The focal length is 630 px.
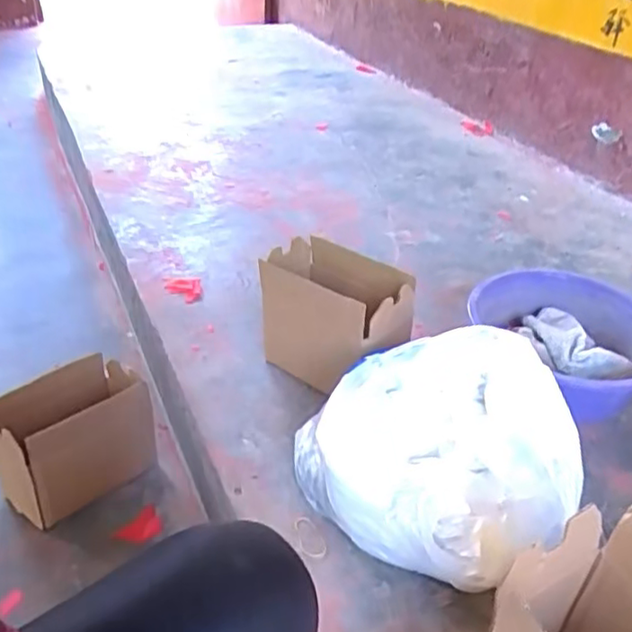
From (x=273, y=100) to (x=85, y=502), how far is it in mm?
1539

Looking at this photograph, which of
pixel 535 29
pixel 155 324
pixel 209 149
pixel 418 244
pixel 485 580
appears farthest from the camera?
pixel 209 149

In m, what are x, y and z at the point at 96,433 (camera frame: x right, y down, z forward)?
(-0.329, 0.177, 0.960)

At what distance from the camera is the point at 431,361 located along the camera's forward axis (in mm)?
783

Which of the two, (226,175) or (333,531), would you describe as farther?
(226,175)

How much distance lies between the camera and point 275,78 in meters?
2.32

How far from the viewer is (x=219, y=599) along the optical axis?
399 millimetres

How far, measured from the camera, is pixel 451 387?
76.4 cm

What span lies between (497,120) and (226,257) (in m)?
1.04

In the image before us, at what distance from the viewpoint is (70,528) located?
973 mm

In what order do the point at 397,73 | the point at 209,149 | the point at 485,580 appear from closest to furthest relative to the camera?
1. the point at 485,580
2. the point at 209,149
3. the point at 397,73

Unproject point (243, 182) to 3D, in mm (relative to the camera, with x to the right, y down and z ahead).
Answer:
(-183, -338, 1592)

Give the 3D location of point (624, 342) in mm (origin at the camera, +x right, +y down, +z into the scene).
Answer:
(496, 43, 1008)

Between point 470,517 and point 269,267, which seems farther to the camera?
point 269,267

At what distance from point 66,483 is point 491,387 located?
0.63 metres

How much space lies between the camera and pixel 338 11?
2.30 metres

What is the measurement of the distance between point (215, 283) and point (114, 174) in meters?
0.68

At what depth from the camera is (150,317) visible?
1.14 meters

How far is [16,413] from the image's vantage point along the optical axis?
94.3cm

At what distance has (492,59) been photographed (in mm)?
1721

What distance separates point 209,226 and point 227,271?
0.20 meters

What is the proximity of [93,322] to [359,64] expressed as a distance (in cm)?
151.0

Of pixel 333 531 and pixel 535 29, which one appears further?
pixel 535 29
